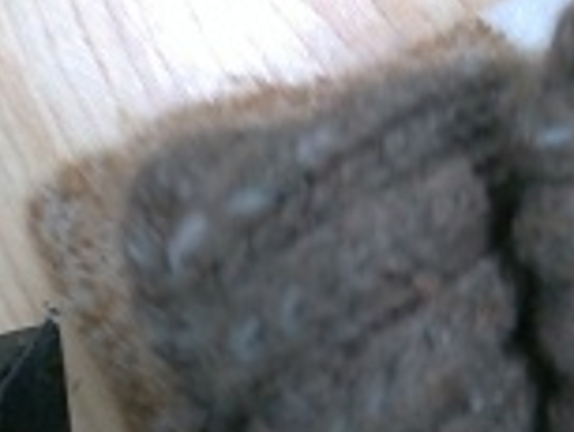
What distance separates the point at (136, 426) from the camera (millimetres)? Roughly is fine. Number only.
123
What distance separates the point at (403, 411) from the camera (millimetres)? Roughly is fine. Number only.
71
What distance separates the point at (572, 354) from the camera (millimetres)? Roughly is fine. Number only.
72
What distance separates the point at (129, 426) from the camera (millimetres)? Roughly is fine. Number only.
122
What distance separates the point at (76, 309) from the camera (millimetres)? Roughly is fine. Number only.
130
What distance separates the point at (28, 302) from the camera (millimetres)? Roughly is fine. Number only.
136
